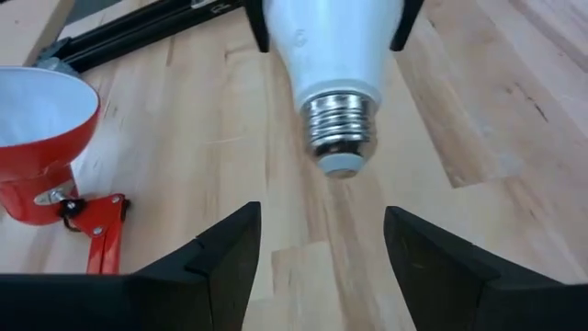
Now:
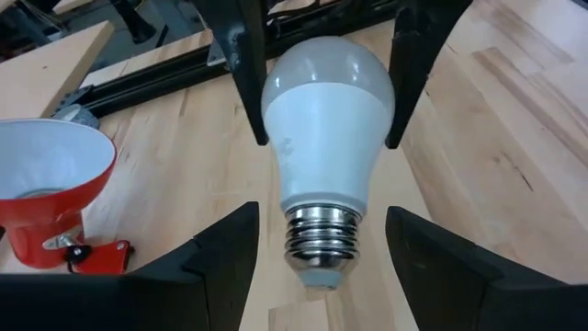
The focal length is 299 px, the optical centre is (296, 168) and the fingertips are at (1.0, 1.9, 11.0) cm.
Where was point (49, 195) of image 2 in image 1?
[30, 143]
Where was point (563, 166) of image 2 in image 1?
[580, 93]
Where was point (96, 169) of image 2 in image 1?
[81, 117]
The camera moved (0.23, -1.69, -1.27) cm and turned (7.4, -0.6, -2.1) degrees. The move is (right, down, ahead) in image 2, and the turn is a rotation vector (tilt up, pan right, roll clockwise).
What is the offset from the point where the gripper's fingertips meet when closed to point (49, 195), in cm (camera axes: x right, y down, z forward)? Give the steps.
Match in image 1: (30, 143)
Lens distortion: small
With the camera's turn undone = (30, 143) rotated by (-7.4, 0.6, 2.1) degrees = (37, 172)
Shift in y = 172 − 195 = -23 px
Pixels from centre = 172 − 168 = 4 px
Depth = (focal length × move down − pixels from centre × move ahead) / shift = (299 × (-1.69) − 4 × (-1.27)) / (-23) = (-505.31 − (-5.08)) / (-23) = -500.23 / (-23) = 21.7 cm
Right of the camera ≈ -18.2 cm
Down from the camera ≈ 2.0 cm
Offset = (right, down, depth) − fingertips = (-18.2, 2.0, 21.7) − (1.0, 1.9, 11.0) = (-19.2, 0.1, 10.7) cm
Between the fingers? no
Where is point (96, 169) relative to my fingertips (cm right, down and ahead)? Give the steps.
Match in image 1: (81, 117)
Lens distortion: small, but the parallax is too slight for a reliable depth
Estimated depth ≈ 27.0 cm
Right of the camera ≈ -18.3 cm
Down from the camera ≈ 0.1 cm
Offset = (right, down, depth) − fingertips = (-18.3, 0.1, 27.0) − (1.0, 1.9, 11.0) = (-19.3, -1.8, 16.0) cm
Between the fingers? no
